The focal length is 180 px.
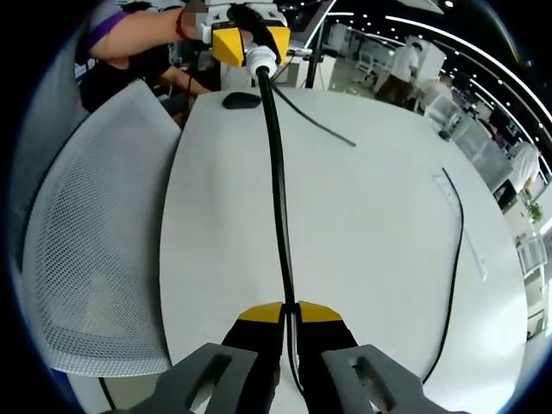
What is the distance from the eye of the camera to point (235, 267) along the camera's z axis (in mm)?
194

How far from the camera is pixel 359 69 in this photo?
3.104 meters

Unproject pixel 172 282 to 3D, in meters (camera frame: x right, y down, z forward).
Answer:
(-0.128, 0.078, 0.173)

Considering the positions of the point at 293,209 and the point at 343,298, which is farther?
the point at 293,209

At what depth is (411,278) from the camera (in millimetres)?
204

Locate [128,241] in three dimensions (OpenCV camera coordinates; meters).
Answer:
(-0.201, 0.035, 0.170)

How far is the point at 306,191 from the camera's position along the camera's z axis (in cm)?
26.5

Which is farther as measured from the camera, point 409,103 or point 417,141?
point 409,103

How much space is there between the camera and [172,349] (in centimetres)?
12.7

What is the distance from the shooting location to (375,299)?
0.187 m

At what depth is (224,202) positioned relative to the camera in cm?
23.9

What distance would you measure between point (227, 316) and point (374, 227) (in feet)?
0.738

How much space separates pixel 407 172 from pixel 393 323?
1.035ft

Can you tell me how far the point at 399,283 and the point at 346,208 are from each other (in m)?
0.134

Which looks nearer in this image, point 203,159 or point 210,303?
point 210,303

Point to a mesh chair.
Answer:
[87,224]

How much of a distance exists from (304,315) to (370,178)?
282mm

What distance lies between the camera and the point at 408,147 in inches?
15.90
